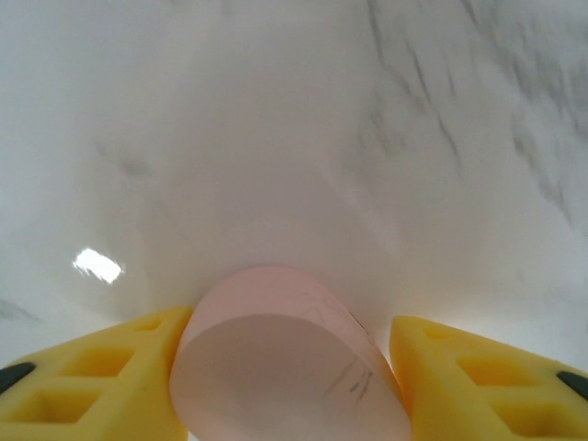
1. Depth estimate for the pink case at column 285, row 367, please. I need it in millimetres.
67 millimetres
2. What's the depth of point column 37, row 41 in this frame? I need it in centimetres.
6.9 centimetres
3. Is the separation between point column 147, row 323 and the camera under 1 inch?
No
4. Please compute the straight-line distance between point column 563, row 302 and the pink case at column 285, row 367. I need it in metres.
0.079 metres
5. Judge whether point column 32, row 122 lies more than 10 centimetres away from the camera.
No
